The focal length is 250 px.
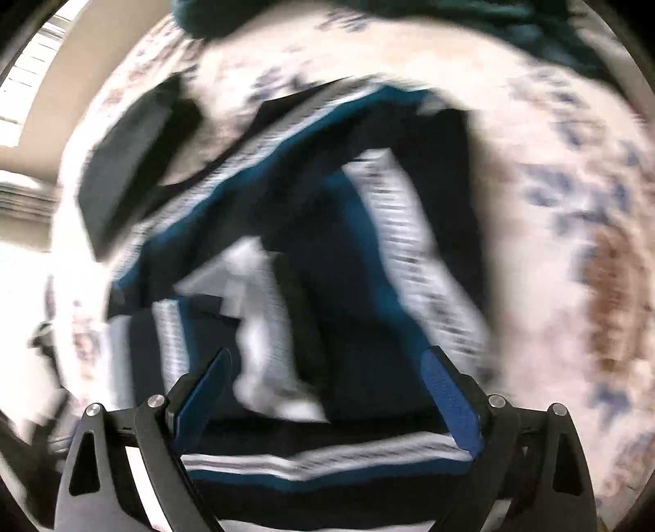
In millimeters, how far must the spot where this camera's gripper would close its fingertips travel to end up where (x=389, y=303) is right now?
43

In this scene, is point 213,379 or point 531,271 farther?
point 531,271

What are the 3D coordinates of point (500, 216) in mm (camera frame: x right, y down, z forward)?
(132, -46, 157)

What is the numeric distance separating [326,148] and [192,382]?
0.176m

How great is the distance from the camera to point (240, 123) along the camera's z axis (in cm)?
25.2

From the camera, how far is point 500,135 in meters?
0.155

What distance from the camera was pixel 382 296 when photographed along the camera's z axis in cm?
14.7

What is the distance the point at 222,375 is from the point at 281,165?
0.514ft

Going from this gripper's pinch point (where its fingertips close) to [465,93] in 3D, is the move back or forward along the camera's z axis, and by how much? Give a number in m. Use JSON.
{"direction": "forward", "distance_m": 0.034}

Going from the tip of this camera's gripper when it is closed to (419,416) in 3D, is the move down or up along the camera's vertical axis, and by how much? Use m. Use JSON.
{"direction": "down", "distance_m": 0.050}

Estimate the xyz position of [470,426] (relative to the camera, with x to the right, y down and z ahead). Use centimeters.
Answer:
(4.5, 4.7, 6.0)

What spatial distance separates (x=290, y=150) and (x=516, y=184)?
0.186 meters

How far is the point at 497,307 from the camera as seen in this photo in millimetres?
156

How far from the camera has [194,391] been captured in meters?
0.072

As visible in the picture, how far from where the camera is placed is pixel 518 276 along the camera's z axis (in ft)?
0.496

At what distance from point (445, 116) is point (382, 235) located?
120 mm

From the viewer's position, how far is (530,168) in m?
0.145

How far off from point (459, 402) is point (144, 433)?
3.92 inches

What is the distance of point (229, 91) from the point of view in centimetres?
27.0

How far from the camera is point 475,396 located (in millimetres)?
68

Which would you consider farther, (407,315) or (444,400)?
(407,315)

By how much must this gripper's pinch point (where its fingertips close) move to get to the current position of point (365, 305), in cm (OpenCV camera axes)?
(2.1, -1.9, 2.2)

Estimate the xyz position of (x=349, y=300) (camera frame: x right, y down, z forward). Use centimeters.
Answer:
(1.3, 1.5, 15.6)

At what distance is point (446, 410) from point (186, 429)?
0.300 ft
